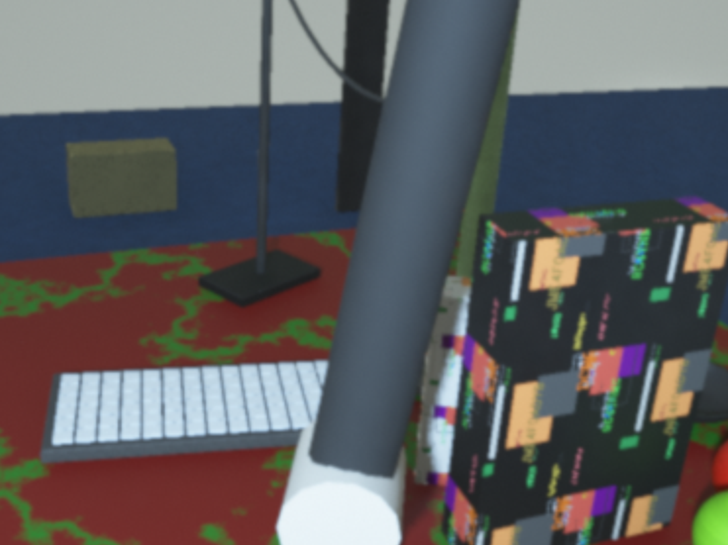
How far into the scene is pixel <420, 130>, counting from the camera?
roughly 49.3 centimetres
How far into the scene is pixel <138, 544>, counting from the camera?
roughly 76.2 centimetres
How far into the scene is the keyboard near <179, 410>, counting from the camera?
roughly 90.5 centimetres
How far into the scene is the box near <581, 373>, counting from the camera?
roughly 70.6 centimetres
